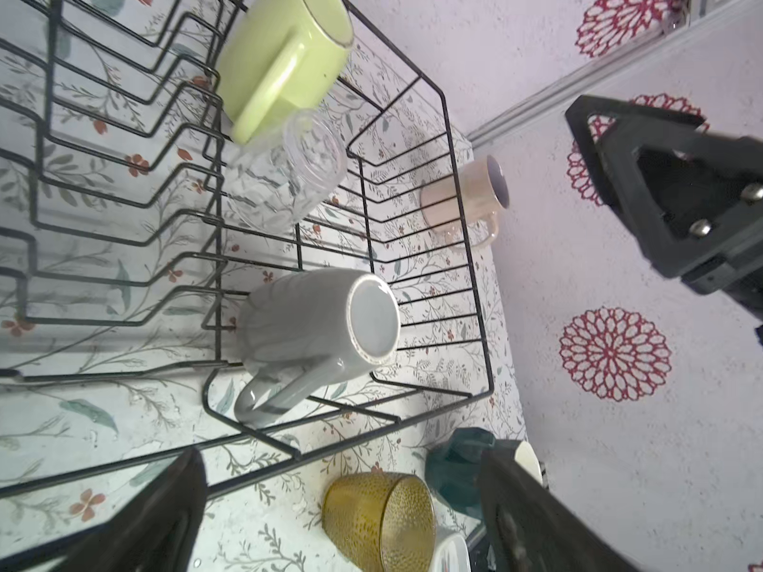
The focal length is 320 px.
The amber tumbler and the dish rack located at (28,144) differ in distance from the gripper's fingertips, and the closer object is the amber tumbler.
From the camera's view, the yellow-green mug is located, with respect to the hand, on the left.
Sliding the yellow-green mug over to the dish rack located at (28,144) would move it in the image in this vertical direction: down.
